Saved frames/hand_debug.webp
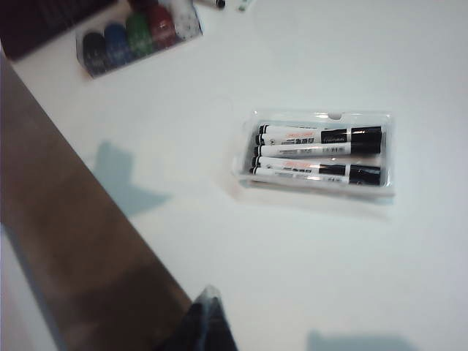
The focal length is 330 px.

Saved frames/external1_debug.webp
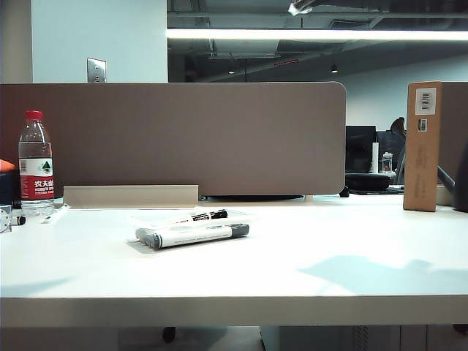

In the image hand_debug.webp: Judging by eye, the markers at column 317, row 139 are 15.2 inches from the camera.
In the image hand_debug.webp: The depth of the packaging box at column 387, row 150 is 14.6 inches.
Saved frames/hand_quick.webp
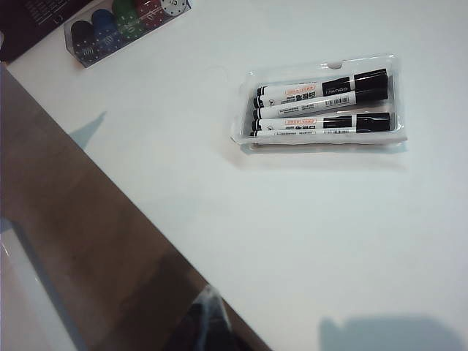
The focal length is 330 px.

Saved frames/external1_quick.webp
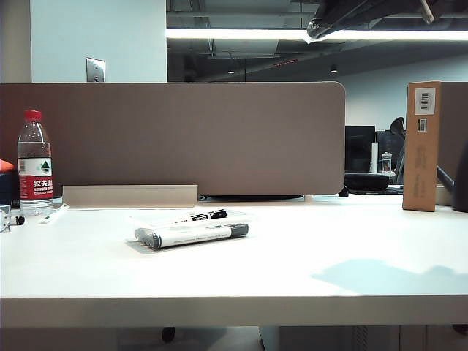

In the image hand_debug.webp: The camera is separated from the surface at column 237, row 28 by 21.5 inches.
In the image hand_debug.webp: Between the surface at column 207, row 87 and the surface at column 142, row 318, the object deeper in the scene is the surface at column 207, row 87.
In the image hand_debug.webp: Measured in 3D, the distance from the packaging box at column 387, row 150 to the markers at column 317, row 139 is 3.0 inches.
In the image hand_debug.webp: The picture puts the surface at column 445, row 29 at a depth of 17.8 inches.
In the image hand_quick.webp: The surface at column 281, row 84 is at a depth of 16.1 inches.
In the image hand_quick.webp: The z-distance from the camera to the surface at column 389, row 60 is 14.2 inches.
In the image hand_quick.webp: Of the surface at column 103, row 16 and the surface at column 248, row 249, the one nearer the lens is the surface at column 248, row 249.
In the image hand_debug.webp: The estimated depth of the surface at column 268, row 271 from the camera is 13.6 inches.
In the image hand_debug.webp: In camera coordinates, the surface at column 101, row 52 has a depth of 21.1 inches.
